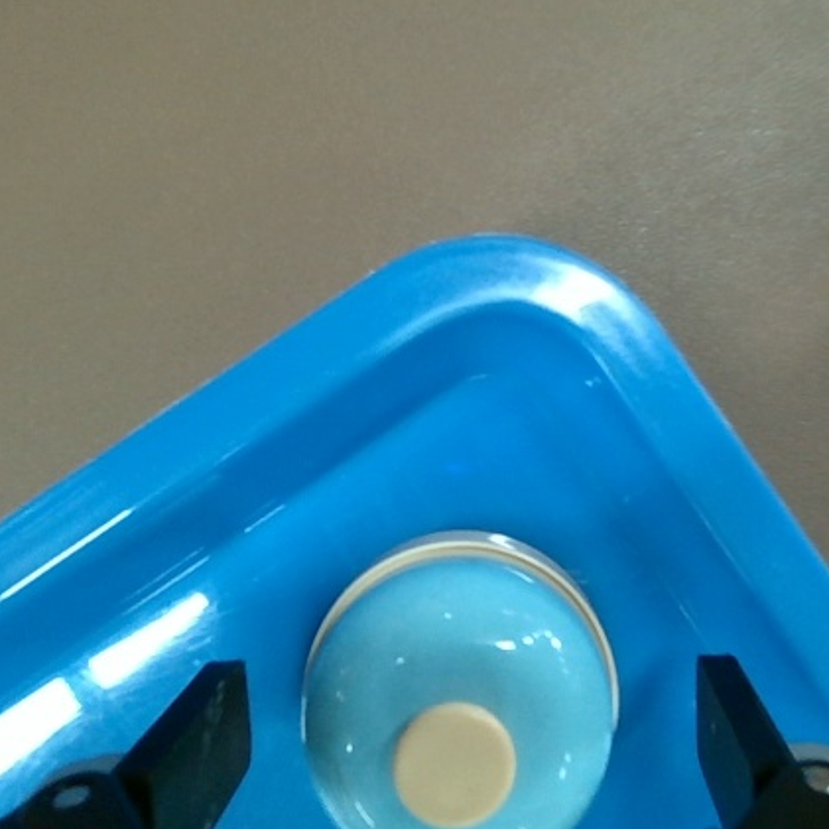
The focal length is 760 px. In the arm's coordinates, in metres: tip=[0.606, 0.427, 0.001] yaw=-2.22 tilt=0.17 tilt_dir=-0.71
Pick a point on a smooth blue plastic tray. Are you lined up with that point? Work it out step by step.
Smooth blue plastic tray: pixel (489, 382)
Spot straight below the gripper: (471, 672)
Offset right in the image: about 0.004 m
Offset up in the image: about 0.062 m
Image right, in the arm's axes = (cos(yaw), sin(yaw)) = (cos(-2.22), sin(-2.22)) = (-0.605, -0.797)
Image up, in the arm's axes = (-sin(yaw), cos(yaw)) = (0.797, -0.605)
Move = offset right * image right + offset up * image up = 0.004 * (-0.605, -0.797) + 0.062 * (0.797, -0.605) = (0.047, -0.041) m
Goal = tip + move = (0.606, 0.427) + (0.047, -0.041) = (0.653, 0.386) m
Length of the move = sqrt(0.047^2 + (-0.041)^2) = 0.062 m
Lined up (within 0.02 m)? 0.062 >= 0.02, so no
